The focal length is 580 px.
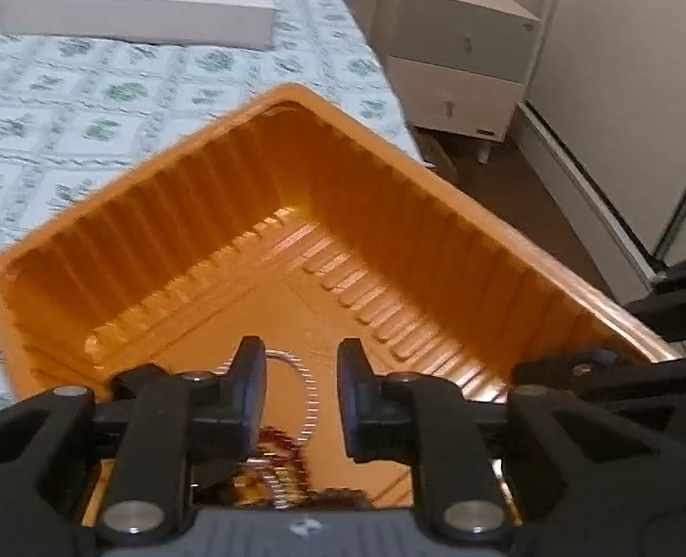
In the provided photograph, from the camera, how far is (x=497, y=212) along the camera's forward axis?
1.488 meters

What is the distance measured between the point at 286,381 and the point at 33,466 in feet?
0.680

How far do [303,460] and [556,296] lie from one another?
12.6 centimetres

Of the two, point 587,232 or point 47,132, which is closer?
point 47,132

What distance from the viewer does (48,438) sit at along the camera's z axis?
0.075 meters

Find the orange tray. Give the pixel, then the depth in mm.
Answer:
(180, 214), 308 mm

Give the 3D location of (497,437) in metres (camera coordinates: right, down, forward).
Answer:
(0.026, 0.027, 0.094)

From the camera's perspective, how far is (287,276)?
1.024 ft

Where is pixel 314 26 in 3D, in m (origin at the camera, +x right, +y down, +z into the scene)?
(-0.040, -0.377, 0.819)

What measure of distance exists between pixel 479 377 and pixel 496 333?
25 millimetres

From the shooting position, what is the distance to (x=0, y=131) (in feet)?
1.411

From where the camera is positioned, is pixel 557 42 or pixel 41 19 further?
pixel 557 42

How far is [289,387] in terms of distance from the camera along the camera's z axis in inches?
10.65

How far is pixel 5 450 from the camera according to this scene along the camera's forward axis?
0.075 m

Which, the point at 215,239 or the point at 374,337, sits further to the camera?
the point at 215,239

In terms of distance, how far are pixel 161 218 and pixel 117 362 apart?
0.081 m

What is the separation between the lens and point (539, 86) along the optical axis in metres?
1.722

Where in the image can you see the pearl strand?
(311, 386)

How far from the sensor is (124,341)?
298mm

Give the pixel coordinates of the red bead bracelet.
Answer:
(278,437)
